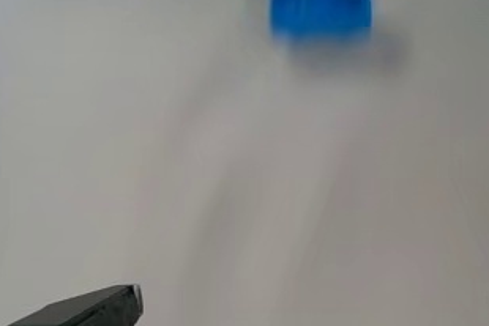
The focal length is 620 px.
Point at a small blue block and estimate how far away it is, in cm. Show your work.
Position in the image: (309, 8)
Endpoints: (270, 7), (371, 7)
Span in pixels = 371 - 270 = 101 px
Actual span ≈ 3.1 cm
Depth = focal length · actual span / span in pixels = 620 · 3.1 / 101 = 19.0 cm
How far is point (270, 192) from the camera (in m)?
0.18
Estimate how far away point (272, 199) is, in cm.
18.2
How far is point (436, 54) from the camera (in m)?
0.20
